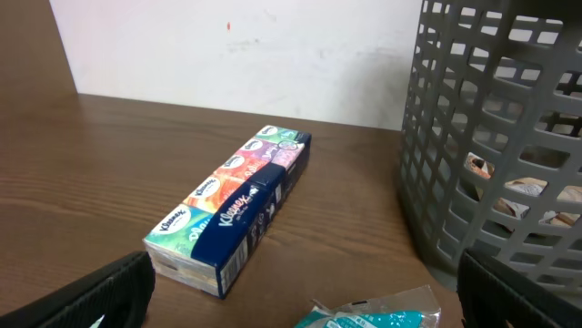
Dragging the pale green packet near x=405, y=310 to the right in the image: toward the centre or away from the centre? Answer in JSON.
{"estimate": "away from the centre"}
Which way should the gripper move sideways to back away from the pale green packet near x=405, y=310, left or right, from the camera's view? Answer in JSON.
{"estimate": "left"}
